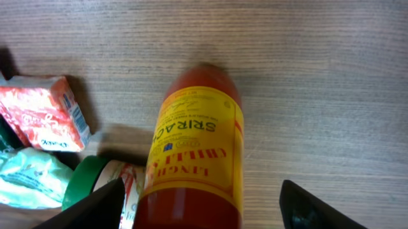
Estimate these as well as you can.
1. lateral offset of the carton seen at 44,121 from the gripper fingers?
5.6 in to the left
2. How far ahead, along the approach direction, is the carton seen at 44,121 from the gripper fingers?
3.6 in
